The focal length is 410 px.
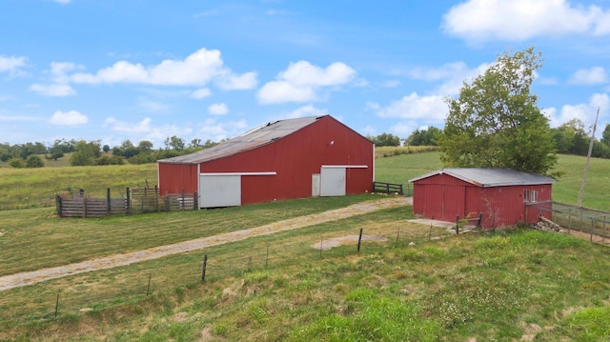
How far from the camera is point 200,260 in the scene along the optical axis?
1423cm

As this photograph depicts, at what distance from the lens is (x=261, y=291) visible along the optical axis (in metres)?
10.6

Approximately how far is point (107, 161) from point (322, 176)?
198ft

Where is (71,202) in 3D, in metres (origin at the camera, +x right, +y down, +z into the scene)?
(-13.96, 1.88, 24.53)

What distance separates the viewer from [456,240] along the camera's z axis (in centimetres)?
1716

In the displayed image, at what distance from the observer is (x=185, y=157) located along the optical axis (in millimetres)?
32656

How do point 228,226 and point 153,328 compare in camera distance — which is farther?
point 228,226

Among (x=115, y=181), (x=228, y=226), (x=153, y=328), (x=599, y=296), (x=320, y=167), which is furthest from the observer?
(x=115, y=181)

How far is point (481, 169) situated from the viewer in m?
24.5

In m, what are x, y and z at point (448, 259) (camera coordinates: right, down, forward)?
(4.84, 2.99, 13.88)

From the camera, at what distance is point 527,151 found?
1041 inches

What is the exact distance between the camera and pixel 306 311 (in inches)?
356

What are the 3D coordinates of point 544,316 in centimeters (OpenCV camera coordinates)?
(540, 328, 926)

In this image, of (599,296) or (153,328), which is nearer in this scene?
(153,328)

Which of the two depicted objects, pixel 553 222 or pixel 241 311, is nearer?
pixel 241 311

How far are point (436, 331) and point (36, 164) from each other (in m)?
87.3

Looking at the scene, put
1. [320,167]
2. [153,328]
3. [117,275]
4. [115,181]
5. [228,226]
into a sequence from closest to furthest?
1. [153,328]
2. [117,275]
3. [228,226]
4. [320,167]
5. [115,181]

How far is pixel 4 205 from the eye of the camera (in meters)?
31.8

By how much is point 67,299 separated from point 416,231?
1410 cm

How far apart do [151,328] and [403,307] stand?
5.59 meters

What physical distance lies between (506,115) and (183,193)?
23.0 metres

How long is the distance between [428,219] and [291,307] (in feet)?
50.0

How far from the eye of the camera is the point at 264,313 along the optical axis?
9.05 m
